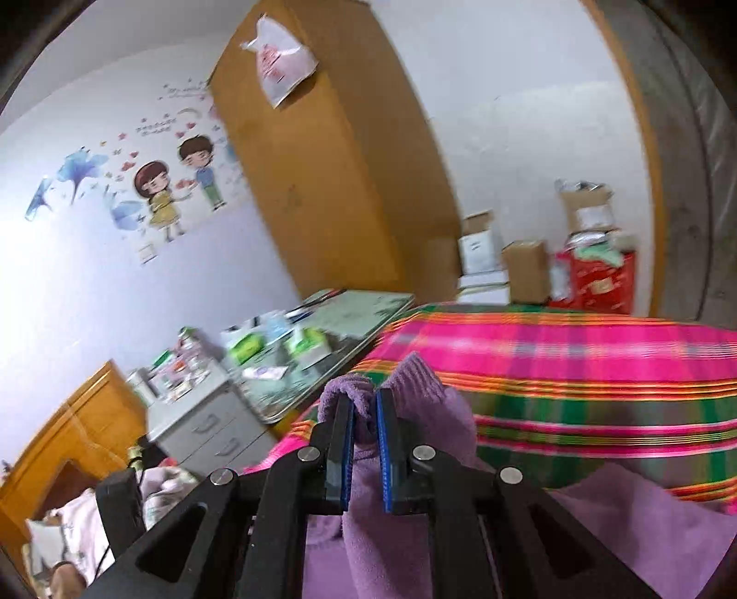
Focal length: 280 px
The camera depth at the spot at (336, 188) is 96 centimetres.
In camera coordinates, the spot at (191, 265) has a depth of 121 centimetres.
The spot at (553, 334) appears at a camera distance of 36 centimetres.
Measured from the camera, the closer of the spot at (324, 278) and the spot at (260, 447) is the spot at (260, 447).
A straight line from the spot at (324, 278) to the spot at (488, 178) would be 92 centimetres long.
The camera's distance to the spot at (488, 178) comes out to 108 centimetres.
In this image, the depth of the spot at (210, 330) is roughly 132 centimetres.
